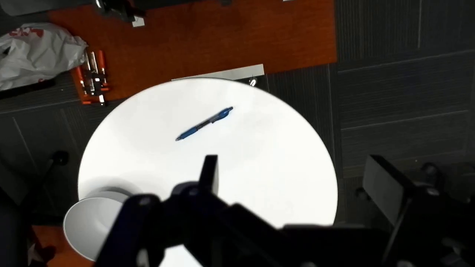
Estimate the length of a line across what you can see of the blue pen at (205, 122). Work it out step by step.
Physical span ~ 14.2 cm
Edges: (175, 140), (232, 108)
Span in the image = sqrt((232 - 175)**2 + (140 - 108)**2) = 65 px
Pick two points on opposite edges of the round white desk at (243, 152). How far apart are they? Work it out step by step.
Physical span ~ 52.5 cm
Edges: (95, 131), (333, 165)
Span in the image = sqrt((333 - 95)**2 + (165 - 131)**2) = 240 px
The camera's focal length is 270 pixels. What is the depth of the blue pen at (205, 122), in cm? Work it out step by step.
Depth = focal length * physical span / span in the image = 270 * 14.2 / 65 = 59.0 cm
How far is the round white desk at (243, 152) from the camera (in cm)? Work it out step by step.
Depth = focal length * physical span / span in the image = 270 * 52.5 / 240 = 59.1 cm
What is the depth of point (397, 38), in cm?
128.8
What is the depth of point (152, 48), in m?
1.26
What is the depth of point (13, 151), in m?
1.38
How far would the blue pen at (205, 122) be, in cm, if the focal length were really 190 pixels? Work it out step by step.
Depth = focal length * physical span / span in the image = 190 * 14.2 / 65 = 41.5 cm
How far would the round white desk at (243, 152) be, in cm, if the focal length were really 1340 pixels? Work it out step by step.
Depth = focal length * physical span / span in the image = 1340 * 52.5 / 240 = 293.1 cm
